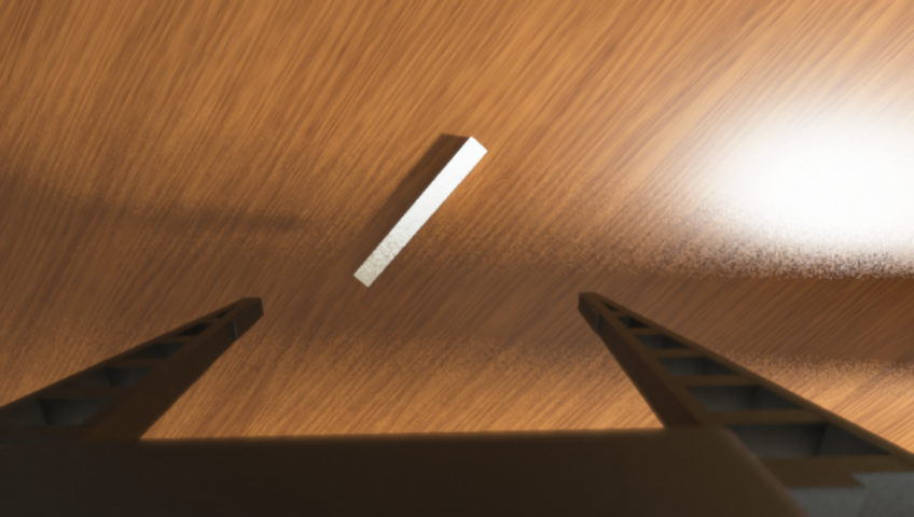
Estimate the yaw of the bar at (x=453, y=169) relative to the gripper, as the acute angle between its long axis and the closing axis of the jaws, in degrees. 48°.
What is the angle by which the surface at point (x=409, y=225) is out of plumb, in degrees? 90°.
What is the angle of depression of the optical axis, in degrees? 74°.
